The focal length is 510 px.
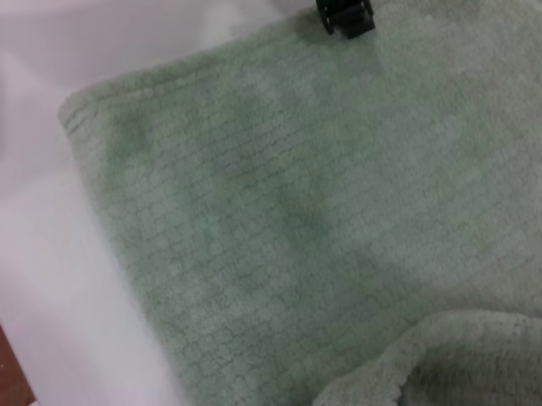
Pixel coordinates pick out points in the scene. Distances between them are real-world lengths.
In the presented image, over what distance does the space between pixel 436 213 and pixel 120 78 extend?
0.207 meters

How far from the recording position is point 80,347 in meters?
0.268

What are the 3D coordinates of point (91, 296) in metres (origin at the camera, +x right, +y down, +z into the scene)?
(-0.099, 0.050, 0.276)

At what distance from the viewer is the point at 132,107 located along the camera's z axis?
1.012 feet

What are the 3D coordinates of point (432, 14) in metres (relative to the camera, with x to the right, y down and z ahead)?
(0.106, -0.130, 0.354)

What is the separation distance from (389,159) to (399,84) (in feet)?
0.179

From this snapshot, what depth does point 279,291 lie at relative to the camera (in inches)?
11.11

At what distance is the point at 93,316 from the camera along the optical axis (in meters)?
0.273

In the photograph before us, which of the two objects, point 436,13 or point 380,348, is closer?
point 380,348

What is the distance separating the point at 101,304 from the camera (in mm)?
275

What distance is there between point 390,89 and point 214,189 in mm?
132

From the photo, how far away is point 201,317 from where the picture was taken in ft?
0.902

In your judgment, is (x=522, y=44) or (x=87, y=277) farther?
(x=522, y=44)

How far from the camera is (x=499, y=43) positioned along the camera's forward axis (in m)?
0.351

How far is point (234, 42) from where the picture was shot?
0.332 m

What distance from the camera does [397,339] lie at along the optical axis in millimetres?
276

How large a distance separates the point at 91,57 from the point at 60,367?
18.6cm

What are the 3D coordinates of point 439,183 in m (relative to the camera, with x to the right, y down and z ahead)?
(0.098, -0.013, 0.312)

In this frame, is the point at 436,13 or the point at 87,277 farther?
the point at 436,13

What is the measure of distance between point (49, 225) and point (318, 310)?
0.157 m

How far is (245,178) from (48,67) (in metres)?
0.142
